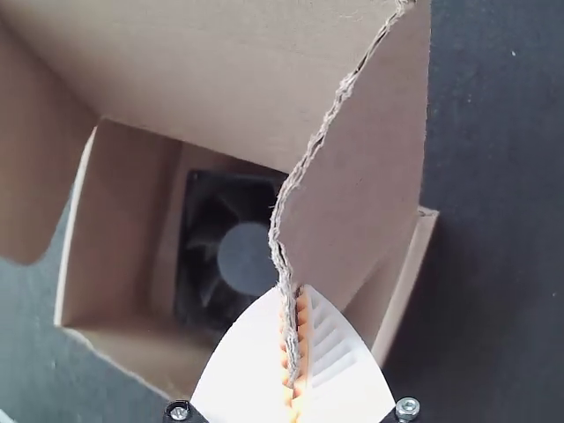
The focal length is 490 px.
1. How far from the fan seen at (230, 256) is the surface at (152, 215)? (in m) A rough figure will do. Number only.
0.07
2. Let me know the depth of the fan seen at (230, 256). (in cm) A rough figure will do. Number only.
27
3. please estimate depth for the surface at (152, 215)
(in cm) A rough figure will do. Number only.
31
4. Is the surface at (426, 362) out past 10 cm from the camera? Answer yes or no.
Yes
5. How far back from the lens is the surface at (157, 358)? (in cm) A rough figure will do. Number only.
25
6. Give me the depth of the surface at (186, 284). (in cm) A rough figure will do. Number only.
28
